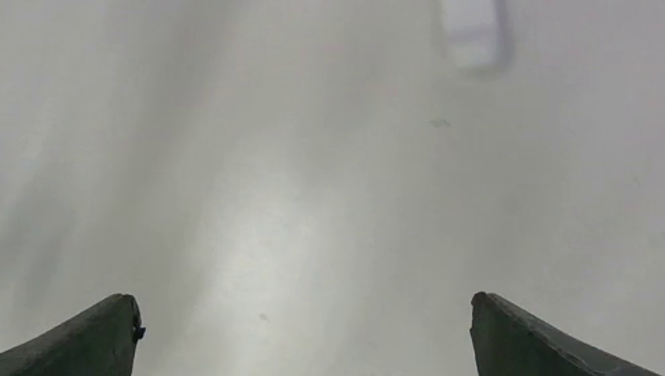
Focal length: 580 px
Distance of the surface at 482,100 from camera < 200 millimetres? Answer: No.
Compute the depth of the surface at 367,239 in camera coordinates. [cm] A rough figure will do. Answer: Somewhere near 35 centimetres.
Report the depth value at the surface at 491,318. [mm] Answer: 134 millimetres or so.
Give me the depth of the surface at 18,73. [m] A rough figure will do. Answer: The camera is 0.42 metres from the surface at 18,73.
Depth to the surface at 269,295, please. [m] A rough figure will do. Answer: I'd say 0.36 metres.
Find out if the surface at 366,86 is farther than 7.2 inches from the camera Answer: Yes.
